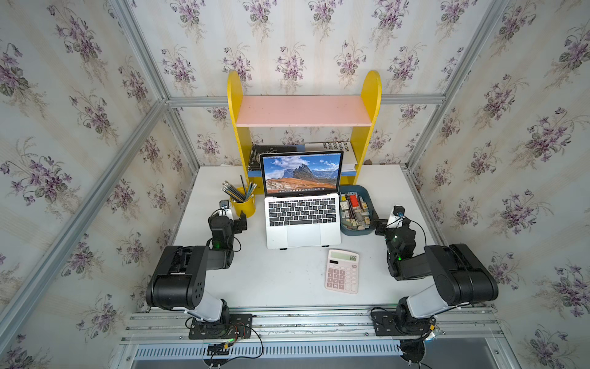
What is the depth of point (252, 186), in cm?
95.4
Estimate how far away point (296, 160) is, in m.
0.805
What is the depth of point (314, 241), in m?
0.922
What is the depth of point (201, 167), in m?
1.234
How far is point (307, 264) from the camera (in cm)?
88.5
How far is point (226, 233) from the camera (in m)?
0.736
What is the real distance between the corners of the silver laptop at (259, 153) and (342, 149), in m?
0.293
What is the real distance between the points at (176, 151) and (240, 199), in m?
0.415
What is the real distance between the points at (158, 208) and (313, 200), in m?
0.648
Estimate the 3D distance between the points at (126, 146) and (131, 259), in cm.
38.7
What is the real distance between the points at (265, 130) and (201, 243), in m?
0.623
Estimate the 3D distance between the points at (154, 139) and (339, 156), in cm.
74.6
